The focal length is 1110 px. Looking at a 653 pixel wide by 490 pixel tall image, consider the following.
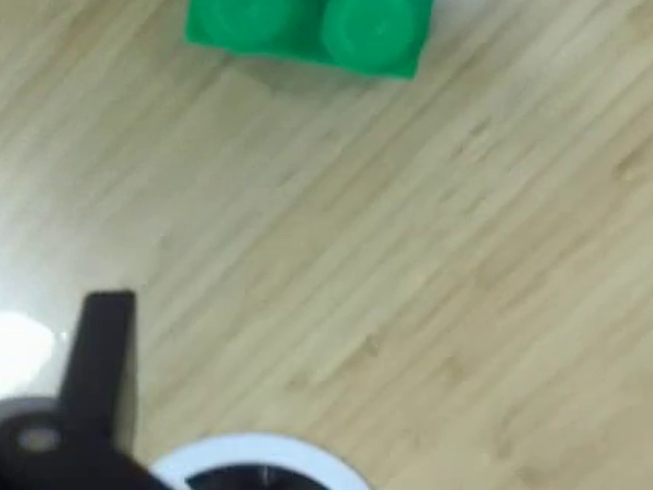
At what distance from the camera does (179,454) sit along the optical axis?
0.341 metres

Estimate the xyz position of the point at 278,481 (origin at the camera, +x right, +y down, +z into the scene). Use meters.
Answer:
(-0.015, 0.073, 0.345)

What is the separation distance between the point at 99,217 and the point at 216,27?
0.079 m

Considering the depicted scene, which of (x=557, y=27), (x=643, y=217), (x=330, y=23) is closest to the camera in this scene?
(x=330, y=23)

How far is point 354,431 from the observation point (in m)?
0.348

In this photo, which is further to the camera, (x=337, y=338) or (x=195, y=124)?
(x=337, y=338)

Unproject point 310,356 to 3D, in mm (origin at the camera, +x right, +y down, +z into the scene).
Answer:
(-5, 34, 340)

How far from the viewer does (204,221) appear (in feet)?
1.056

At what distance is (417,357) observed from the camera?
34.3 centimetres

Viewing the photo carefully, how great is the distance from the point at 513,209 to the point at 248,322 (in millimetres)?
85

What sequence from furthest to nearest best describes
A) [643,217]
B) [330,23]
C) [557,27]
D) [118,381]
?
[643,217] > [557,27] > [330,23] > [118,381]

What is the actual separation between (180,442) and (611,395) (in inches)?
5.28

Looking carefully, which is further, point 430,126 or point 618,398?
point 618,398

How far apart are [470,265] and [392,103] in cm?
5.6

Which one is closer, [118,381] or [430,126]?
[118,381]

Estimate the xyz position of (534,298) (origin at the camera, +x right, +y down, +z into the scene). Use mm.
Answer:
(62, 16, 340)

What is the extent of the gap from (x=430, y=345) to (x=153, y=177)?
0.099m

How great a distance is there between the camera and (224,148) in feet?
1.032

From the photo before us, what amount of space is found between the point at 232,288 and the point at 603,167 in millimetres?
114

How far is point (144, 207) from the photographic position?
0.318m

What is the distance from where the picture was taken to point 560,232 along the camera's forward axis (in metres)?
0.333

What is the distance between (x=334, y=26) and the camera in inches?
10.54

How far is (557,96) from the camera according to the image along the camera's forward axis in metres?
0.318
